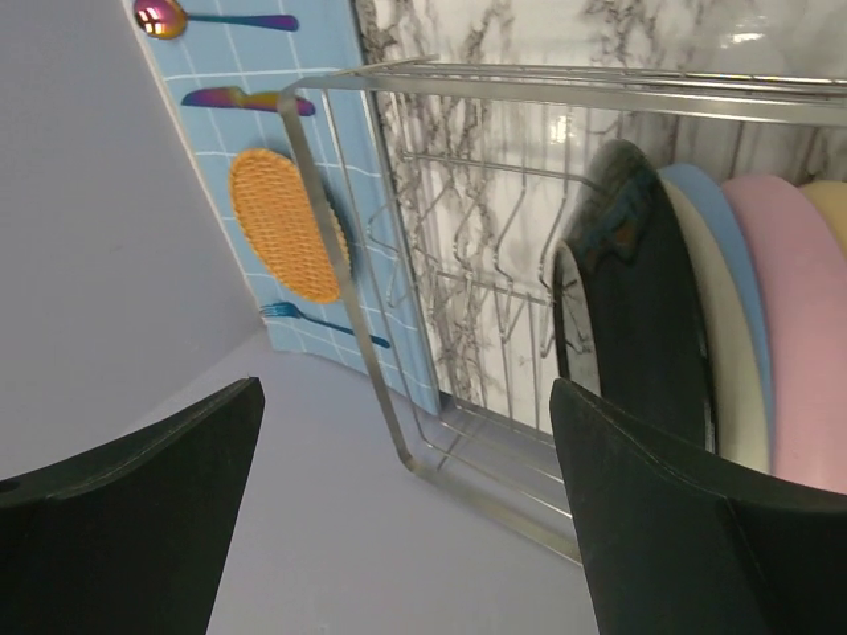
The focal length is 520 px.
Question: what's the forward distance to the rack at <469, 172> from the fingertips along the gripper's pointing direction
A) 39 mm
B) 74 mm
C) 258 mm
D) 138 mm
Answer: C

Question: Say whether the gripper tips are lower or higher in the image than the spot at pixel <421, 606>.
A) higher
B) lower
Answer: A

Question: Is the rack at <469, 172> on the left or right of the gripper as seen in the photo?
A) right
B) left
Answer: A

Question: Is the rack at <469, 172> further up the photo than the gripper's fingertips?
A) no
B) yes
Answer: B

